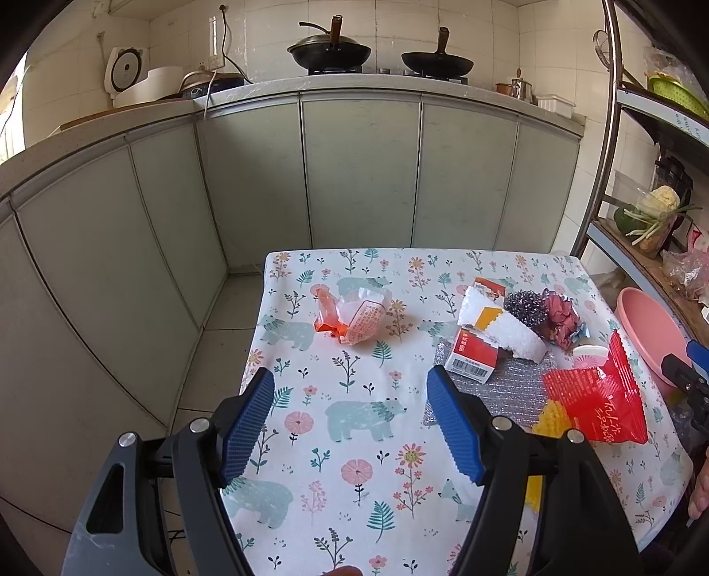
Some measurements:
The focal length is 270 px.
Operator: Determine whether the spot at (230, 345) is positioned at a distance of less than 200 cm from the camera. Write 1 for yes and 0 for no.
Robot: 1
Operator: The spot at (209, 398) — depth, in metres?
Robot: 0.694 m.
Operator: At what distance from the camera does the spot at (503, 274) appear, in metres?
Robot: Close to 0.342 m.
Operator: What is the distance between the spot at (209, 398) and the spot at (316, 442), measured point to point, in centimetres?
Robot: That's roughly 66.7 cm.
